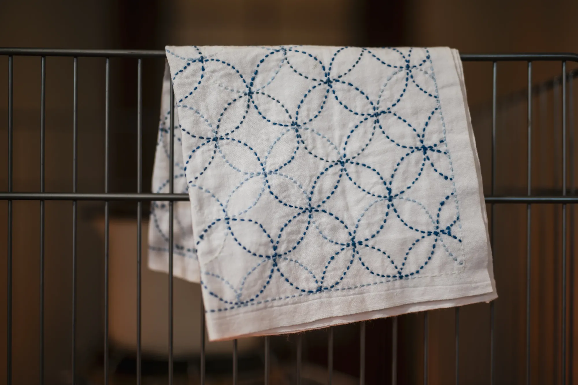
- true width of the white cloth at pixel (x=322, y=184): 24.0 centimeters.
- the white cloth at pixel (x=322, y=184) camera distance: 39.1 centimeters.
